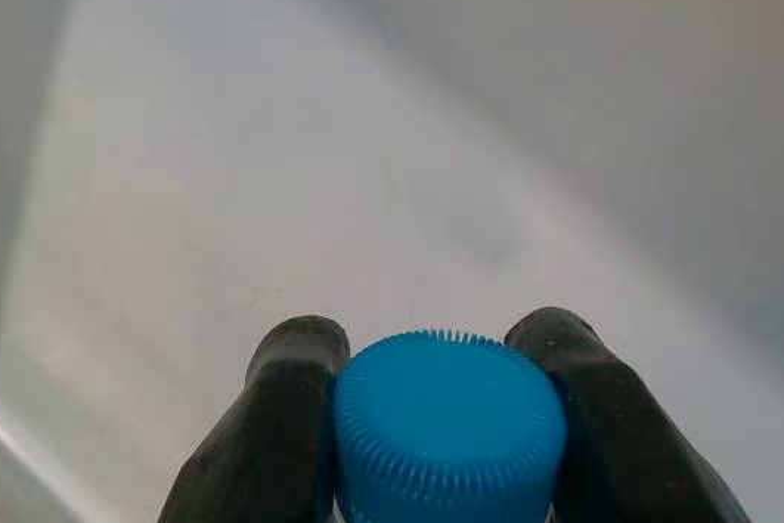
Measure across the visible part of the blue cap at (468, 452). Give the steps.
True span ≈ 2.6 cm
Edges: (338, 452), (561, 452)
Apparent span = 561 − 338 = 223 px
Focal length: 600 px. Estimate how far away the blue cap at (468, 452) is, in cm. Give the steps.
Depth = focal length × true span ÷ apparent span = 600 × 2.6 ÷ 223 = 7.0 cm
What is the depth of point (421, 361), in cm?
7.7
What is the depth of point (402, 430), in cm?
6.9
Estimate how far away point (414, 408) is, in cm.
7.1
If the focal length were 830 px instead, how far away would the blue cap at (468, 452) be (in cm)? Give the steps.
Depth = focal length × true span ÷ apparent span = 830 × 2.6 ÷ 223 = 9.7 cm
